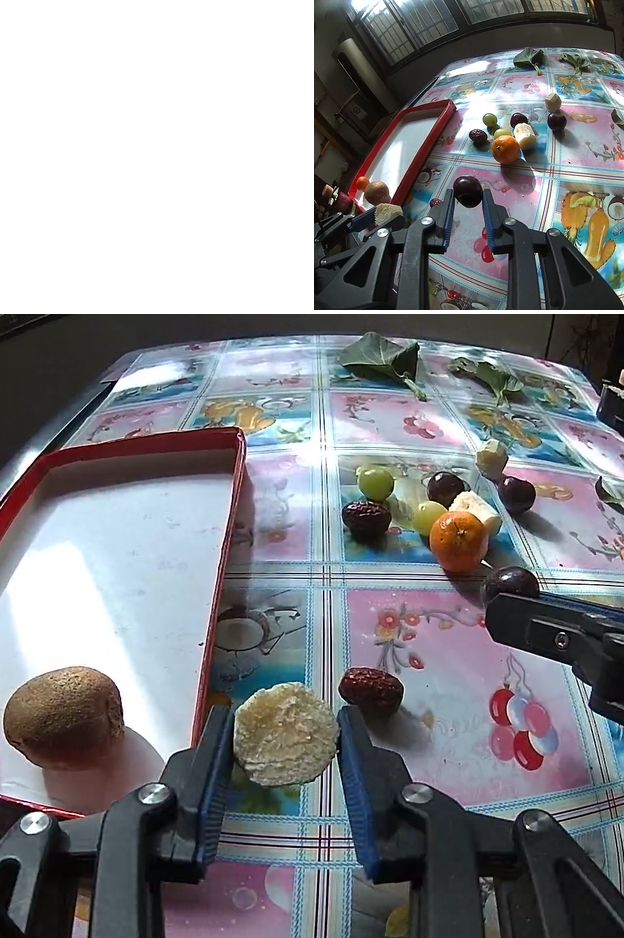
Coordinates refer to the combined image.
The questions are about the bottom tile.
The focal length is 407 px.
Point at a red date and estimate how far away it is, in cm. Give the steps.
Position in the image: (371, 691)
Edges: (343, 677), (400, 705)
Span in the image = sqrt((400 - 343)^2 + (705 - 677)^2) = 64 px
Actual span: about 2.9 cm
Depth = focal length * actual span / span in the image = 407 * 2.9 / 64 = 18.4 cm
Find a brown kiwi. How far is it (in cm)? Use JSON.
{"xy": [63, 717], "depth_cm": 14.4}
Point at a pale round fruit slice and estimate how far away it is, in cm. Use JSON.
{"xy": [284, 734], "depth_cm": 10.7}
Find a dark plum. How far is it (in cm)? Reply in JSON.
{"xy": [508, 585], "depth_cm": 14.2}
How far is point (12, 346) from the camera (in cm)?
102.1
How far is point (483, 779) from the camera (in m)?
0.16
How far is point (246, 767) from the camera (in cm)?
10.3
